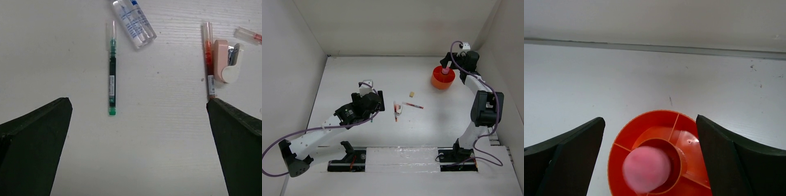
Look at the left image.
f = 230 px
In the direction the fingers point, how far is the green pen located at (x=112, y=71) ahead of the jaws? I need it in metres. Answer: Roughly 0.137 metres ahead of the tips.
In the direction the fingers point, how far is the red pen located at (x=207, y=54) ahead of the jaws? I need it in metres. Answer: Roughly 0.168 metres ahead of the tips.
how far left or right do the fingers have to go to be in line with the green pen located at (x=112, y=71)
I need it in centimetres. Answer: 4.6 centimetres left, more or less.
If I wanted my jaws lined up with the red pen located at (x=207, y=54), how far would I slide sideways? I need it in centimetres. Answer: Something like 9.8 centimetres right.
